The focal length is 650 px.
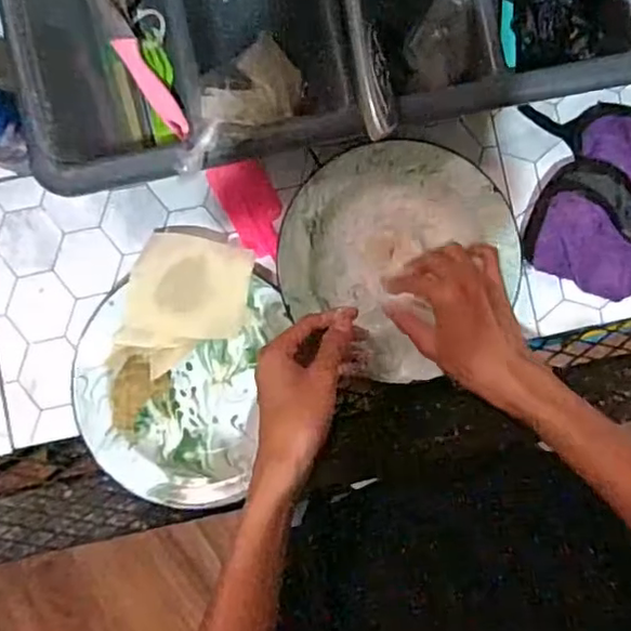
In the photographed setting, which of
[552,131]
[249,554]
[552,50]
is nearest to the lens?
[249,554]

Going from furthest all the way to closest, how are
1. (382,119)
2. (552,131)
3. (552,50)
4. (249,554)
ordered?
1. (552,131)
2. (552,50)
3. (382,119)
4. (249,554)

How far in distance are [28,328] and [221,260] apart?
0.201 m

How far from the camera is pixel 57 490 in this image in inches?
26.13

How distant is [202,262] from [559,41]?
1.209 ft

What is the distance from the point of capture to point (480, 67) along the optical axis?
0.511 metres

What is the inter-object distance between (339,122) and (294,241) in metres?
0.117

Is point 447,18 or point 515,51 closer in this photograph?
point 447,18

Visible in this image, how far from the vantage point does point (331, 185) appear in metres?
0.586

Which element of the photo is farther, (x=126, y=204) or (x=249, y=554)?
(x=126, y=204)

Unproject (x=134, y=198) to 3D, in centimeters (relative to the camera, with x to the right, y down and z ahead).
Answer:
(-17.0, -11.4, 64.5)

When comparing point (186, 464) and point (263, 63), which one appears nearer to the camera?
point (263, 63)

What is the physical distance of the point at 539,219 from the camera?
56.9cm

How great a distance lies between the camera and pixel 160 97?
1.939 feet

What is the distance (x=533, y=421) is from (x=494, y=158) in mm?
264

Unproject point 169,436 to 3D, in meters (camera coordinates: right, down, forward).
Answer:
(-0.133, 0.111, 0.645)

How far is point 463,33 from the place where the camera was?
1.642 ft

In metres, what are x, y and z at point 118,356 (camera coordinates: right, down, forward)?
(-0.176, 0.035, 0.629)

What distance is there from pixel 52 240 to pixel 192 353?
174mm

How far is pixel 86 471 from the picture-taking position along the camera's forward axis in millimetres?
664

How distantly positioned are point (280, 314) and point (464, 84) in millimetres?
259

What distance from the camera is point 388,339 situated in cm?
59.6

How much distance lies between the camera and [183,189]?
25.06 inches
